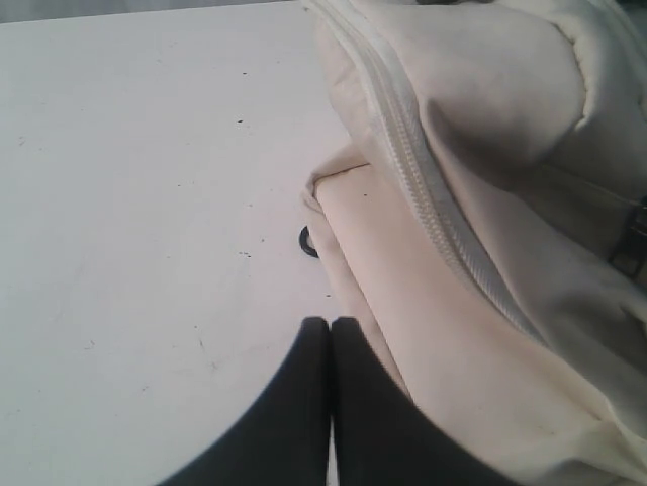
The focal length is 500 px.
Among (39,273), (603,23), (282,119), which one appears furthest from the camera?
(282,119)

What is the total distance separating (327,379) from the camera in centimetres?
8.9

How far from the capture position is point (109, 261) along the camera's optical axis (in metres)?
0.320

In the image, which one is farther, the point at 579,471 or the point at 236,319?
the point at 236,319

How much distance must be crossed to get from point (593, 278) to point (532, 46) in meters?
0.069

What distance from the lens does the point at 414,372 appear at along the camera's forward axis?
25.1 cm

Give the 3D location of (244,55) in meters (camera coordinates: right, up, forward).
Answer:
(-0.081, 0.172, 0.521)

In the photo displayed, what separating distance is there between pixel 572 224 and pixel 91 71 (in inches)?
19.80

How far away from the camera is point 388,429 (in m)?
0.072

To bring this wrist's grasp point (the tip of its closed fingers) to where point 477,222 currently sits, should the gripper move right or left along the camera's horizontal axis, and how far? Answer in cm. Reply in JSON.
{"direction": "right", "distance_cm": 4.0}

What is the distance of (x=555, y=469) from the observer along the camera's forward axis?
17.2 cm

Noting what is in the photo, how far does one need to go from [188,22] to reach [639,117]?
54.3 cm

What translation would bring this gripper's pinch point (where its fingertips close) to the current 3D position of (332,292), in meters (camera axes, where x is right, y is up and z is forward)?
(0.005, -0.010, 0.174)

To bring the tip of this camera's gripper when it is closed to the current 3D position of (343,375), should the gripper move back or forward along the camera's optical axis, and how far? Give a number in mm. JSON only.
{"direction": "back", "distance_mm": 31}

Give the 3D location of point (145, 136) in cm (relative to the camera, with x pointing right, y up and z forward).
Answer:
(-15.1, 7.2, 42.8)

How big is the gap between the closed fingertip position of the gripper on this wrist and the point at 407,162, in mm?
54

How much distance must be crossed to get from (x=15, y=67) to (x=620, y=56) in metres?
0.581

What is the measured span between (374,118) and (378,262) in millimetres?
175

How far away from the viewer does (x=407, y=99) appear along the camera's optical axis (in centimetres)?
14.0

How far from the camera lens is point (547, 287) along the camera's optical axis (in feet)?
0.458

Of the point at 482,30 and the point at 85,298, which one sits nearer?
the point at 482,30

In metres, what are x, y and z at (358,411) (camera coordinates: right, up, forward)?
(0.006, -0.029, 0.077)

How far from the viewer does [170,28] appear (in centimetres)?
57.6

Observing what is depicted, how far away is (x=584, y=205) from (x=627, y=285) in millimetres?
26

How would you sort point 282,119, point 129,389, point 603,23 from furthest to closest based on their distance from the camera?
point 282,119, point 129,389, point 603,23

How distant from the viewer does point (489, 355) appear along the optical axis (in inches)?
9.97

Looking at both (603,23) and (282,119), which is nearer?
(603,23)
